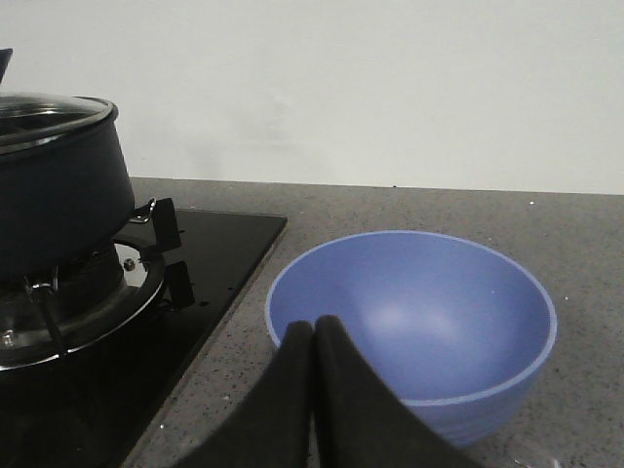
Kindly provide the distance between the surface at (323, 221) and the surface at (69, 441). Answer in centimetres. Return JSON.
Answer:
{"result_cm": 30.2}
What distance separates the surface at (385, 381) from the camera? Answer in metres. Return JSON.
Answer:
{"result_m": 0.292}
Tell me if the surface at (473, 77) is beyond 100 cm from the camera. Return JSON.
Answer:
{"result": false}
